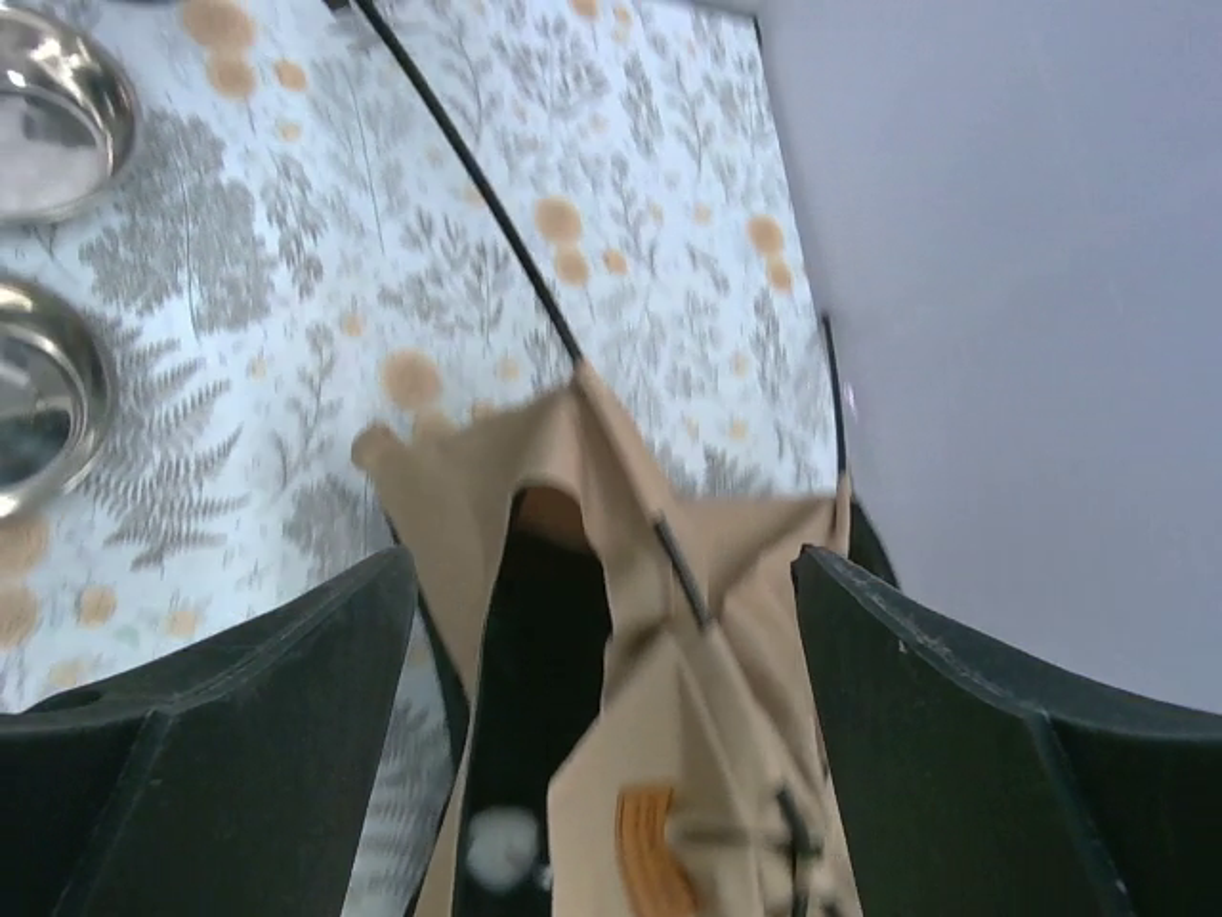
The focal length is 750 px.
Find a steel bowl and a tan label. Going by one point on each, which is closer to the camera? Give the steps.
Steel bowl: pixel (58, 373), depth ≈ 41.5 cm
Tan label: pixel (655, 879), depth ≈ 32.9 cm
Depths: 32.9 < 41.5
Answer: tan label
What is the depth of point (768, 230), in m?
0.680
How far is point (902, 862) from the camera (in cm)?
9.6
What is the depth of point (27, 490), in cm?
37.8
